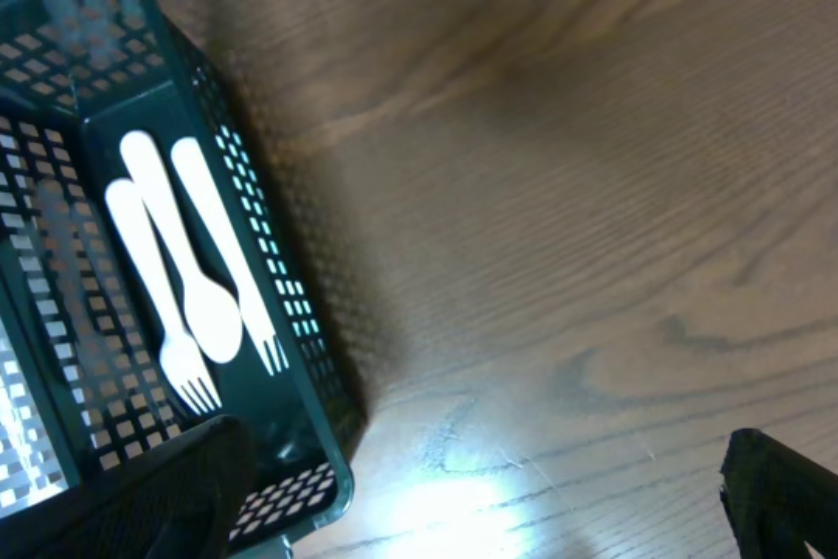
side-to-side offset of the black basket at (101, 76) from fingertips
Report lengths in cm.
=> left 23.3 centimetres
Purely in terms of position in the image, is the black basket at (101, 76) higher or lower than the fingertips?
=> higher
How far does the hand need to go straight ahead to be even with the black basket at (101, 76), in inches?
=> around 9.8 inches
